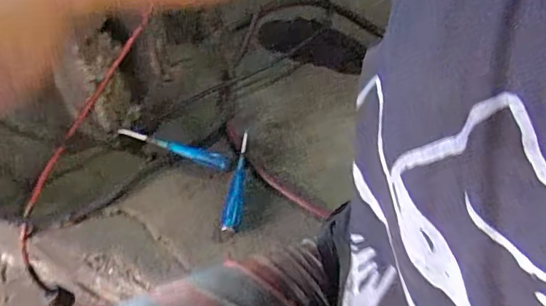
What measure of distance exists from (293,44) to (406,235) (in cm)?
71.5

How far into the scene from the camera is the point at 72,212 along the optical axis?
719 mm

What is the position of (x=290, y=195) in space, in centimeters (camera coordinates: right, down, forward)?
(2.8, 6.8, 76.6)

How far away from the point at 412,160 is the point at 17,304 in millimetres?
838

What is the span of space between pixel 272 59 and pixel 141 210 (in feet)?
1.29

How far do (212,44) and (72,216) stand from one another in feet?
1.45

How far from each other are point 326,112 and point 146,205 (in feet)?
1.17

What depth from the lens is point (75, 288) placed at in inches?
33.89

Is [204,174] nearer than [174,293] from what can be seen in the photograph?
No

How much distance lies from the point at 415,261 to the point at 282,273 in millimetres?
203

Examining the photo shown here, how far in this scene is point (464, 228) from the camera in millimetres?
258

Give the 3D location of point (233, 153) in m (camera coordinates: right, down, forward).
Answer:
(-0.065, 0.001, 0.793)

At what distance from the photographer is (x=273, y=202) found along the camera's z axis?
75.5 centimetres

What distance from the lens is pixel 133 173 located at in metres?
0.78

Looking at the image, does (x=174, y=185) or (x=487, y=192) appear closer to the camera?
(x=487, y=192)

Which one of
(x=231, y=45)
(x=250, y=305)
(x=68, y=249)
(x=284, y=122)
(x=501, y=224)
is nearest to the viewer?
(x=501, y=224)

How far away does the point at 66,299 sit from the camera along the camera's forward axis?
81.6cm

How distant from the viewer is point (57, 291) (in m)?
0.80

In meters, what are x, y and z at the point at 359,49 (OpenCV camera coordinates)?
(0.173, -0.207, 0.956)

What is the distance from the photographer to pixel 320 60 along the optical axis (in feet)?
3.12

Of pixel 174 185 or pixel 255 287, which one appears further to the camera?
pixel 174 185

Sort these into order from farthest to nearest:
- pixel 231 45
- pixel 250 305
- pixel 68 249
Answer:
pixel 231 45
pixel 68 249
pixel 250 305

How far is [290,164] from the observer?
2.639ft
